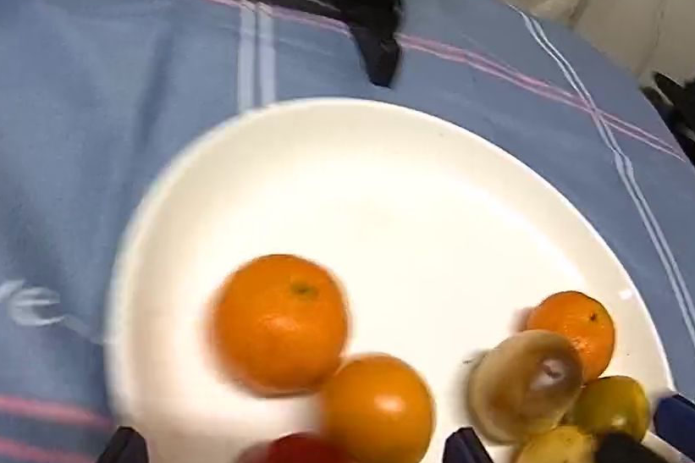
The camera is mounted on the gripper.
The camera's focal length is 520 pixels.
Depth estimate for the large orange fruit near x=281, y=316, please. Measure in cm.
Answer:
15.2 centimeters
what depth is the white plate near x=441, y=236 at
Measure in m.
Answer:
0.244 meters
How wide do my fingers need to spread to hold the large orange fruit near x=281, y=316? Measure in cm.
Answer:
4.2 centimeters
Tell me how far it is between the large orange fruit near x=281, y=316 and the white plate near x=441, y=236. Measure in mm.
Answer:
123 millimeters
